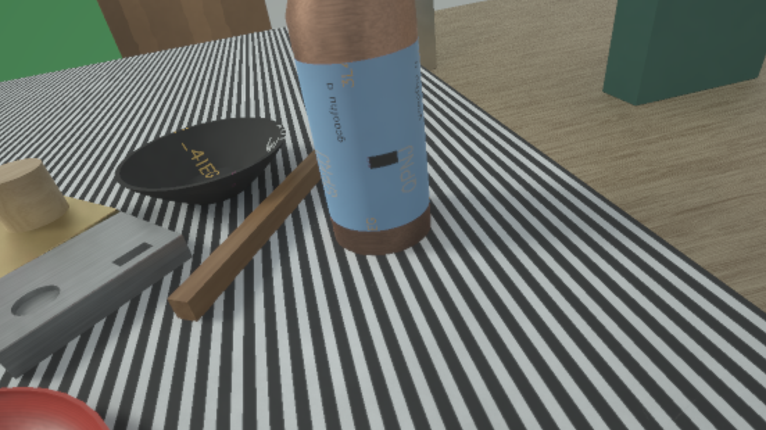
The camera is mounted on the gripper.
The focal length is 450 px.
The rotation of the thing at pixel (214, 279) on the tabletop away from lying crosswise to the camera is 72 degrees.
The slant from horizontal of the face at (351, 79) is 90 degrees.
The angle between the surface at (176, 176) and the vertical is 53 degrees.
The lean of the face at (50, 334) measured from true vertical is 0 degrees.
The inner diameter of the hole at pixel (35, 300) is 2.1 cm.
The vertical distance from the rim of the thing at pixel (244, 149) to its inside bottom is 2.5 cm.
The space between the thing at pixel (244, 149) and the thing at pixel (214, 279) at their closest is 1.4 cm.
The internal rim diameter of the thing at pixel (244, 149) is 10.5 cm.
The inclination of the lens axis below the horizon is 32 degrees.
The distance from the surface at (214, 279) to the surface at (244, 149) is 15.0 cm.
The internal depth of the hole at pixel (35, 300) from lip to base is 0.3 cm.
